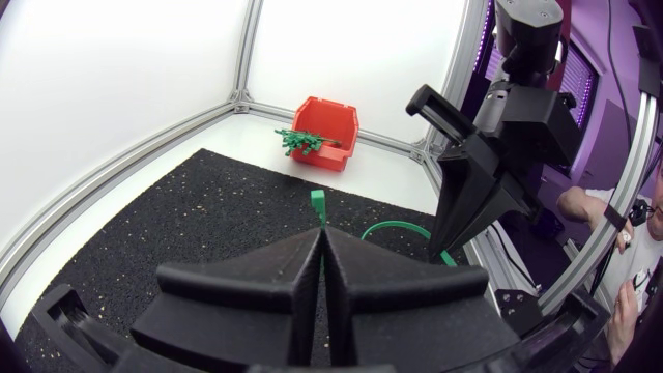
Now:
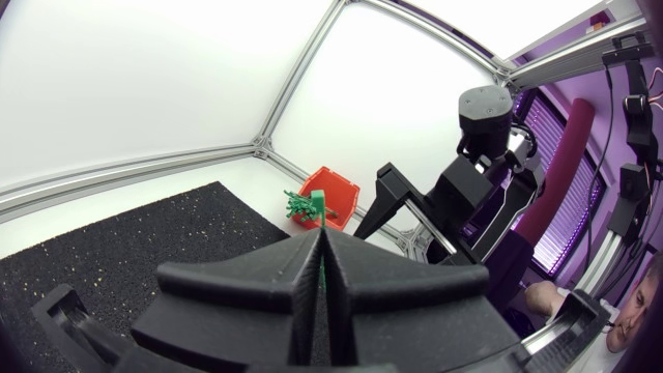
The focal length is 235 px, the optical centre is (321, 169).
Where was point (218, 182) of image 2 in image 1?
[202, 149]
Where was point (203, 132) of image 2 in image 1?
[172, 105]
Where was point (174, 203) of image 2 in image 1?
[160, 188]
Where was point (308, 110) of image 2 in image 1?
[276, 47]
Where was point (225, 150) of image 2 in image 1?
[202, 116]
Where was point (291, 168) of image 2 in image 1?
[278, 111]
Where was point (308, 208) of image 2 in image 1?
[307, 139]
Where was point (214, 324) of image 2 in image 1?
on the gripper
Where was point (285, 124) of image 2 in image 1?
[257, 70]
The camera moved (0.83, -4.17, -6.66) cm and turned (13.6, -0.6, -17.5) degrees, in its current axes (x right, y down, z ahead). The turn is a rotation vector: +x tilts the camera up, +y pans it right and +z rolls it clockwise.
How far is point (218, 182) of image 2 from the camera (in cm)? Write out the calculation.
In image 1: (202, 149)
Lens distortion: too large to triangulate
Depth ~ 55.7 cm
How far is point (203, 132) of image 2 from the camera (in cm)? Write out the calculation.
In image 1: (172, 105)
Lens distortion: too large to triangulate
Depth ~ 59.9 cm
